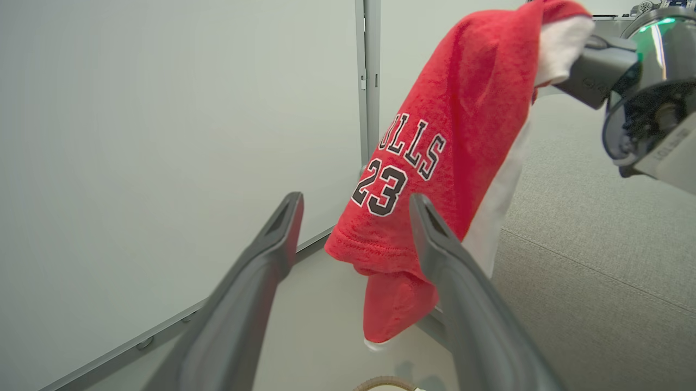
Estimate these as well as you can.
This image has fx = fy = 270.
What's the distance between the hanging garment located at column 451, row 108 and the spot at pixel column 163, row 247? (Unit: inches) Reply in plain English.
Answer: 23.2 inches
What's the distance between the spot at pixel column 230, row 282 and the spot at pixel column 359, row 62? (Unit: inches) Reply in plain English.
Answer: 28.1 inches
What's the distance between the spot at pixel column 224, row 254 and the spot at pixel column 600, row 66? (Unit: inches) Reply in plain English.
Answer: 26.7 inches
What's the distance between the spot at pixel column 235, row 188 and the spot at pixel column 268, row 251? (Unit: inches) Reply in plain English.
Answer: 21.6 inches
Range to the hanging garment located at column 451, row 108? (Unit: inches) Reply in plain English.
Answer: About 5.6 inches from the camera.
How far away does the spot at pixel column 235, row 188 sit from the point where this was shot? (Unit: inches) Reply in plain English.
Answer: Estimated at 22.7 inches.
Is it the spot at pixel column 163, row 247 or the spot at pixel column 224, row 254 that's farther from the camera? Reply in plain English.
Answer: The spot at pixel column 224, row 254 is further.
Please tell me the depth of the spot at pixel column 230, row 282 as seen from the camera. (Unit: inches) Reply in plain English.
Answer: I'd estimate 2.6 inches.
